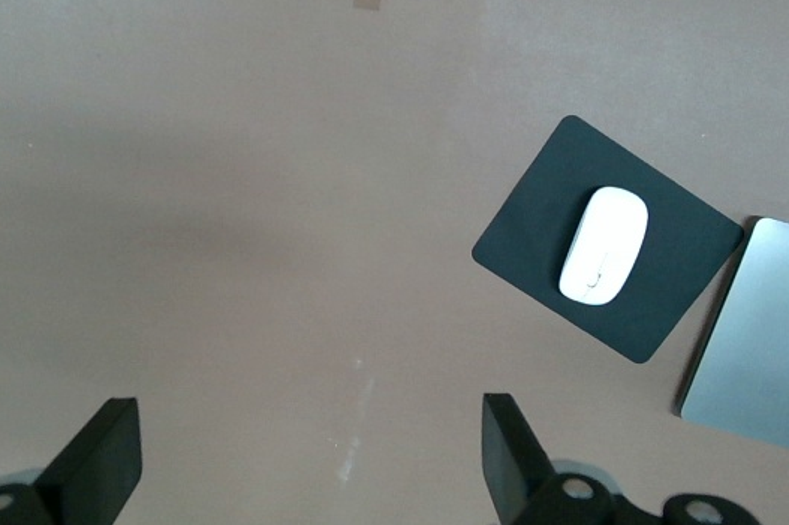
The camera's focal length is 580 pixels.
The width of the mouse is fifty-nine millimetres.
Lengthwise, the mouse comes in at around one hundred ten millimetres.
